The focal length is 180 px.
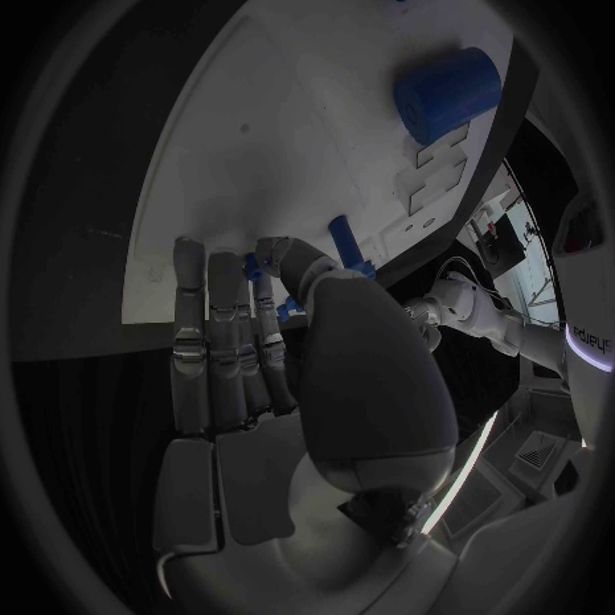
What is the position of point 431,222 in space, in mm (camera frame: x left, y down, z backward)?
(-202, -110, -237)

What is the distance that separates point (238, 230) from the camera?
0.101m

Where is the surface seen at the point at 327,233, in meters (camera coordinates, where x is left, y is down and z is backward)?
(-0.017, -0.050, -0.146)

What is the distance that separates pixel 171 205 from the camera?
0.212 feet

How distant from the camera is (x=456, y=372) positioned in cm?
98.0

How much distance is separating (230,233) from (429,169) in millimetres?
159

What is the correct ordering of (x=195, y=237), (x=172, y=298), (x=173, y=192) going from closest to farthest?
(x=173, y=192)
(x=195, y=237)
(x=172, y=298)

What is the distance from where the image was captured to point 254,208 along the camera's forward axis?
9.2cm

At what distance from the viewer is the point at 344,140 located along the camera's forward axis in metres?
0.087

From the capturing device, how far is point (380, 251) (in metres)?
0.264

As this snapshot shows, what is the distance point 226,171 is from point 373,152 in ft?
0.314

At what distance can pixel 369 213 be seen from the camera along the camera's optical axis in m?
0.167

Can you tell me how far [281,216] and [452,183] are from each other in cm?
17.3

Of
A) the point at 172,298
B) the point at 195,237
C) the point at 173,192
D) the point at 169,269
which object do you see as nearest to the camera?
the point at 173,192

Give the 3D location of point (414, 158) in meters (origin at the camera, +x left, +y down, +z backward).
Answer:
(-0.079, -0.088, -0.100)

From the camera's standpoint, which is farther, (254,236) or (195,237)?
(254,236)

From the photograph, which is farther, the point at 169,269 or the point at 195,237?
the point at 169,269

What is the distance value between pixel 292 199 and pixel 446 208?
27.4 centimetres

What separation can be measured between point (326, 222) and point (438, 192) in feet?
0.416

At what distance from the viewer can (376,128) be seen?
0.273 feet

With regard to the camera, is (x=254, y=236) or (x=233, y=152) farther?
(x=254, y=236)

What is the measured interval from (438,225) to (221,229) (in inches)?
14.02

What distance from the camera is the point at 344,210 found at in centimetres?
12.8
